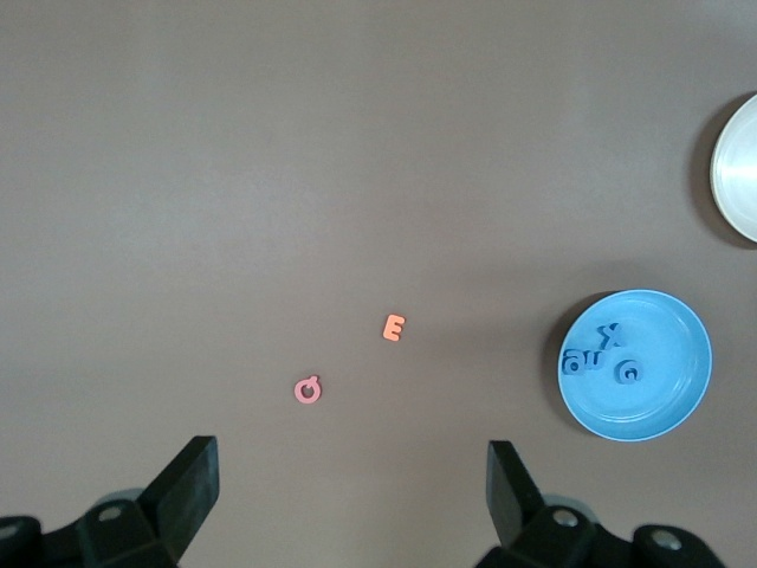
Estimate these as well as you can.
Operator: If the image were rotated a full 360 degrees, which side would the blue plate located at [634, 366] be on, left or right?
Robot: right
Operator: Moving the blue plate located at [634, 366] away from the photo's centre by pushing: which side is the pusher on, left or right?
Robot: left
